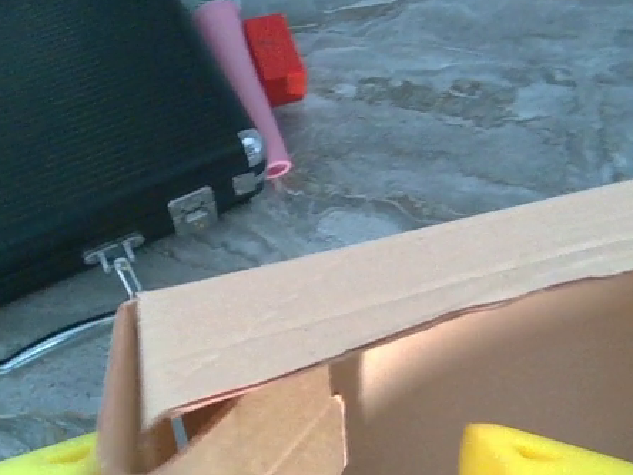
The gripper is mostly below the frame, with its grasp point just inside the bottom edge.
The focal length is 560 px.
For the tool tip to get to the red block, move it 1.8 centimeters left, 2.5 centimeters up and 34.2 centimeters forward.
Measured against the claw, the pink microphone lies left.
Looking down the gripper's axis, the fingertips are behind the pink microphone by 34.1 centimeters.
